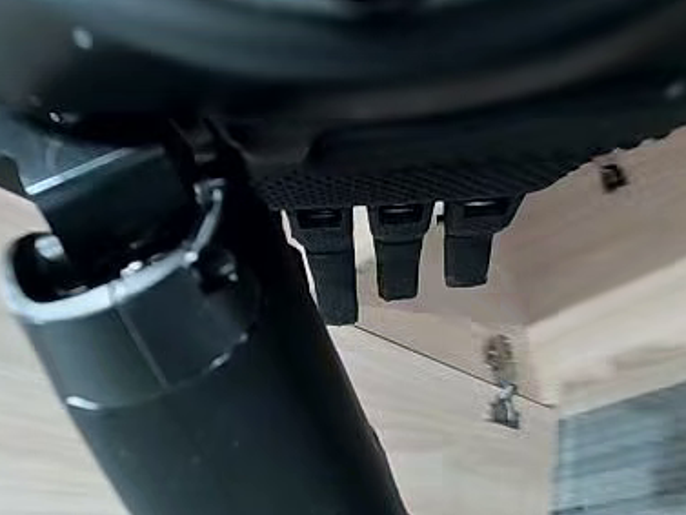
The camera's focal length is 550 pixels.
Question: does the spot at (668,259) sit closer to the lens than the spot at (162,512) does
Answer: No.

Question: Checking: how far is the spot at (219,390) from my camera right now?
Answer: It's roughly 6.2 cm from the lens.

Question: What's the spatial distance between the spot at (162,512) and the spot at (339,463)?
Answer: Straight line: 2.4 cm.

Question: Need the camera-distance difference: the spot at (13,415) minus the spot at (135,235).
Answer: 24.5 cm behind.

